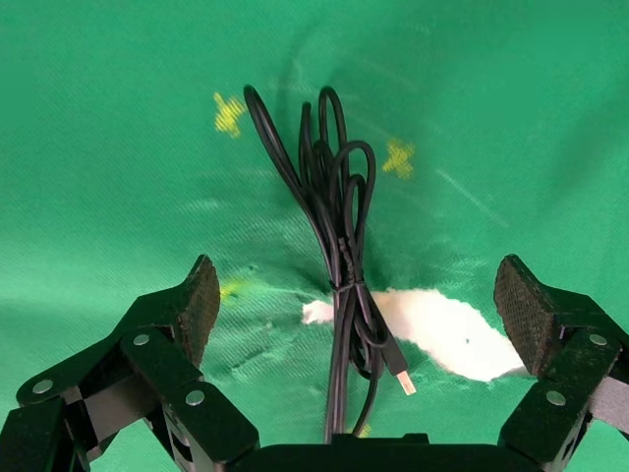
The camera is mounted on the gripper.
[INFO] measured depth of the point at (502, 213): 17 centimetres.
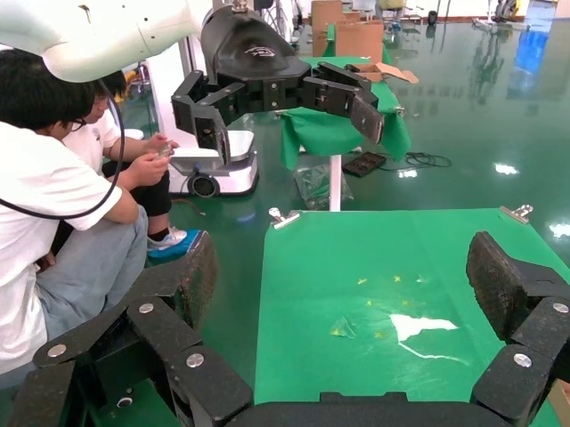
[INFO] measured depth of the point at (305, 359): 56 centimetres.
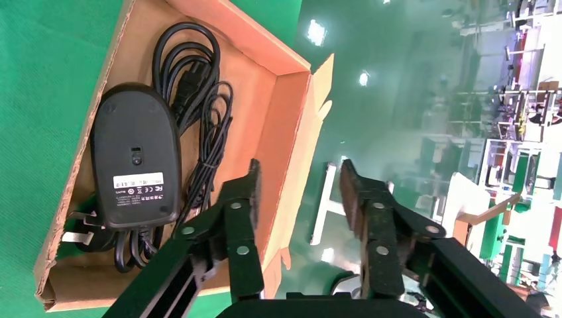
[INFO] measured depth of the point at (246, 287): 8 centimetres.
